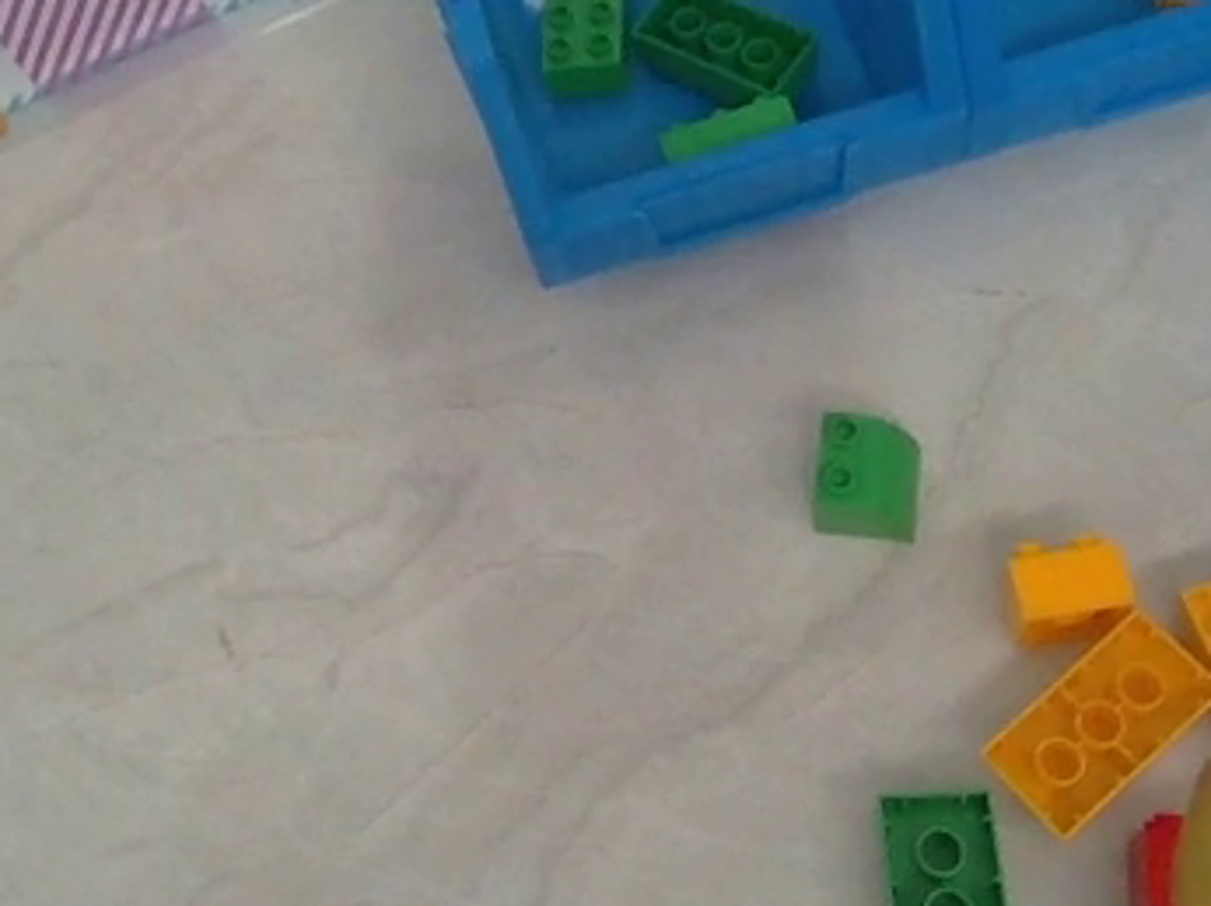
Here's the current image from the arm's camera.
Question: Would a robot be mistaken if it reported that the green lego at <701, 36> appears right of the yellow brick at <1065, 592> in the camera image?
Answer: Yes

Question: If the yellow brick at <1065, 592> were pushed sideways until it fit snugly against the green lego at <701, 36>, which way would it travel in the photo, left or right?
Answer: Left

